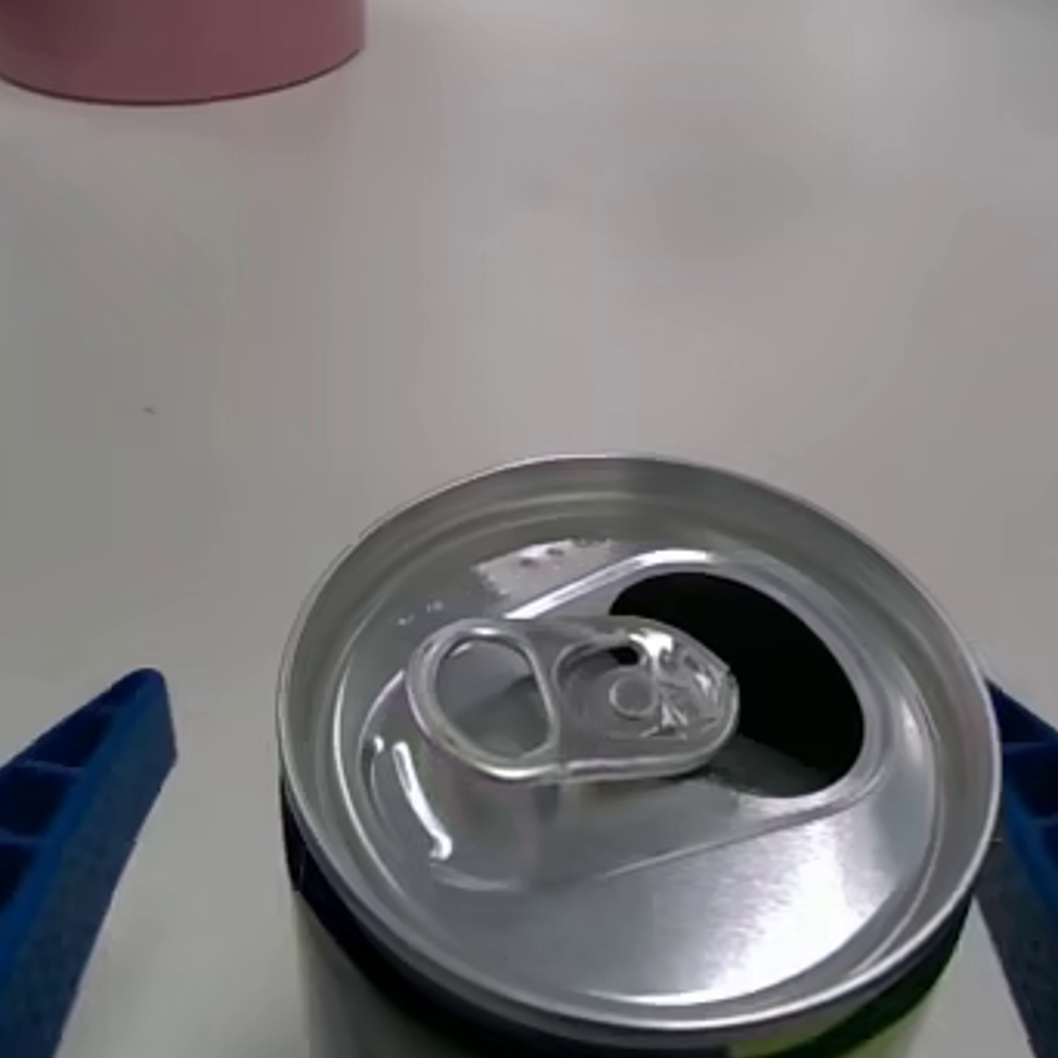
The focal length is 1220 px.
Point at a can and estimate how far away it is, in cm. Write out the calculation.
Pixel: (635, 812)
Edges: (295, 897), (969, 897)
Size in pixels = 969 - 295 = 674 px
Physical size ≈ 4.5 cm
Depth = focal length * physical size / size in pixels = 1220 * 4.5 / 674 = 8.1 cm
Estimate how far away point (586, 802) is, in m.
0.08
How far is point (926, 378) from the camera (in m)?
0.32
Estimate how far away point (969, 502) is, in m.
0.27
